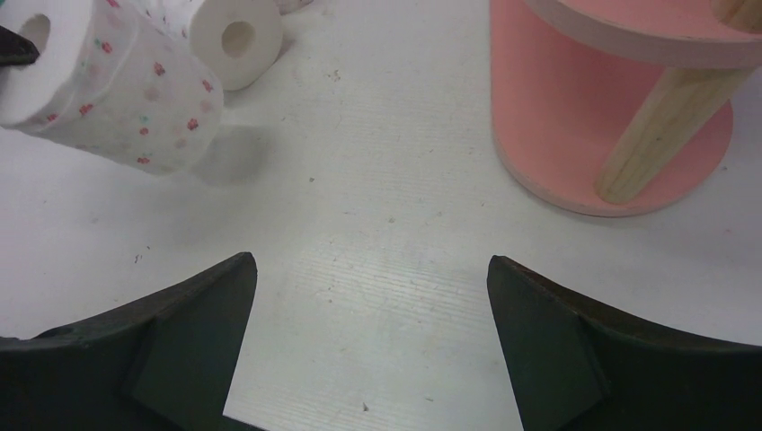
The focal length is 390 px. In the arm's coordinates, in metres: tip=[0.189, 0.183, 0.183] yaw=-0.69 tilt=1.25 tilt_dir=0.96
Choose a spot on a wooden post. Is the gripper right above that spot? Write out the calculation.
Wooden post: at (691, 92)
Where the gripper would land: (424, 316)
Gap right in the picture ≈ 0.142 m
Gap up in the picture ≈ 0.077 m
Picture right, in the arm's axes = (cos(yaw), sin(yaw)) = (cos(-0.69), sin(-0.69)) = (0.771, -0.637)
Picture up, in the arm's axes = (-sin(yaw), cos(yaw)) = (0.637, 0.771)
Move = gap right · picture right + gap up · picture up = 0.142 · (0.771, -0.637) + 0.077 · (0.637, 0.771) = (0.159, -0.031) m
New position = tip + move = (0.189, 0.183) + (0.159, -0.031) = (0.348, 0.152) m
Distance to move = √(0.159² + (-0.031)²) = 0.162 m
Lined up (within 0.02 m)? 0.162 ≥ 0.02, so no
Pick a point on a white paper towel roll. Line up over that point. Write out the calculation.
White paper towel roll: at (118, 96)
Where the gripper would land: (424, 316)
Gap right in the picture ≈ -0.174 m
Gap up in the picture ≈ 0.124 m
Picture right, in the arm's axes = (cos(yaw), sin(yaw)) = (cos(-0.69), sin(-0.69)) = (0.771, -0.637)
Picture up, in the arm's axes = (-sin(yaw), cos(yaw)) = (0.637, 0.771)
Move = gap right · picture right + gap up · picture up = -0.174 · (0.771, -0.637) + 0.124 · (0.637, 0.771) = (-0.055, 0.206) m
New position = tip + move = (0.189, 0.183) + (-0.055, 0.206) = (0.134, 0.389) m
Distance to move = √((-0.055)² + 0.206²) = 0.213 m
Lined up before the move (within 0.02 m)? 0.213 ≥ 0.02, so no
